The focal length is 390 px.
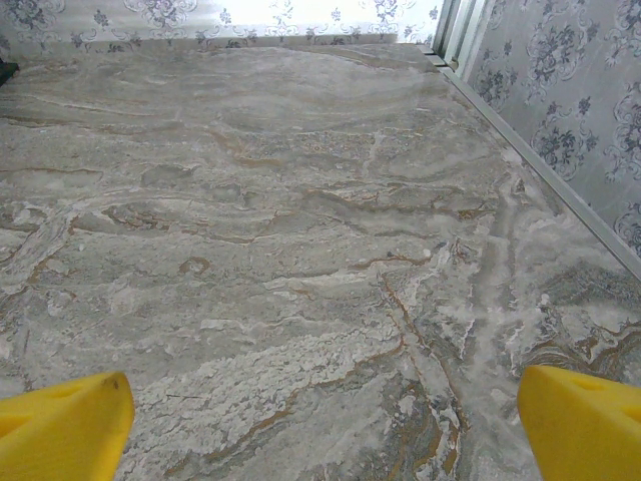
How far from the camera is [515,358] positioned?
17.7cm

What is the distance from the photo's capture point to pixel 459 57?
450 mm

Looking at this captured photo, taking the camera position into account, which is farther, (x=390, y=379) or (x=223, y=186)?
(x=223, y=186)

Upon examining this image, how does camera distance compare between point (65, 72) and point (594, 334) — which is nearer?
point (594, 334)

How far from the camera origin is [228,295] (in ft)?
0.621

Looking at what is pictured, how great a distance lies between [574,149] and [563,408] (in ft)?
1.087

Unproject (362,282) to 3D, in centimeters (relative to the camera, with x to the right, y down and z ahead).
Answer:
(2.0, 2.1, 20.0)

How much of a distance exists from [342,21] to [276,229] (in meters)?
0.313

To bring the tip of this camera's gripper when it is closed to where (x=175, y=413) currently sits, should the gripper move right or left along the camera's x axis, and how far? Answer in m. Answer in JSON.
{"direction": "left", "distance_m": 0.058}

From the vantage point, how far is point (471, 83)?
0.458 m

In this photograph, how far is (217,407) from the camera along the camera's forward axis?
15.4 centimetres

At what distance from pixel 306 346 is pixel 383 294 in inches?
1.87

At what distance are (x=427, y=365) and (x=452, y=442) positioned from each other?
0.104 ft

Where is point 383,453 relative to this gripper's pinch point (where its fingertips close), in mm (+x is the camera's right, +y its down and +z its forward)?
(22, 45, 54)

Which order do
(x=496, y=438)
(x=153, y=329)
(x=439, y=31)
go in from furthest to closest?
(x=439, y=31) → (x=153, y=329) → (x=496, y=438)

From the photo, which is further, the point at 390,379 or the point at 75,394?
the point at 390,379

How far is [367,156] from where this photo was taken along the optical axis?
10.72 inches

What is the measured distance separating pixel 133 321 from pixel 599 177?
13.99 inches

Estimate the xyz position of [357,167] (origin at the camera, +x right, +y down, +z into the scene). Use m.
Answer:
(0.024, -0.049, 0.263)

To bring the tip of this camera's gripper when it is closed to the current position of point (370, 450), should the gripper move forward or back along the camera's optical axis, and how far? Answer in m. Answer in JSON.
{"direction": "forward", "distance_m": 0.054}

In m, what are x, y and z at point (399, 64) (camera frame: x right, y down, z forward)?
(0.075, -0.171, 0.377)

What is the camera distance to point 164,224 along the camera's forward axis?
8.53 inches

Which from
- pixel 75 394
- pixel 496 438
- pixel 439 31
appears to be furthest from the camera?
pixel 439 31

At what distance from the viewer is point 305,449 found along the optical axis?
14.6 cm

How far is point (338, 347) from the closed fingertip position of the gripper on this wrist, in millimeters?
83

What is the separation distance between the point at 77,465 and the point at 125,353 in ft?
0.321

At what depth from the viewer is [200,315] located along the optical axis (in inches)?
7.12
